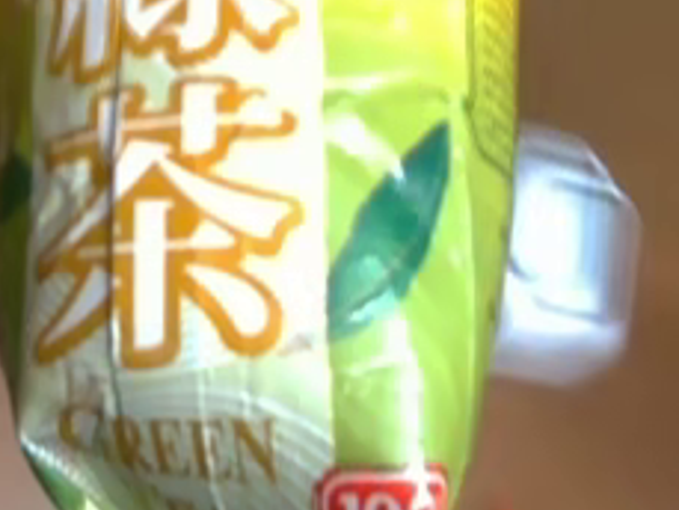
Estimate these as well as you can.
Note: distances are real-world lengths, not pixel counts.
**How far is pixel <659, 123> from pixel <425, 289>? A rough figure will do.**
~70 cm

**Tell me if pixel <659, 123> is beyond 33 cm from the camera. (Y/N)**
Y.

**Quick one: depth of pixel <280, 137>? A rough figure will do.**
About 8 cm.

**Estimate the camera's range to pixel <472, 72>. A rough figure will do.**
About 9 cm from the camera.

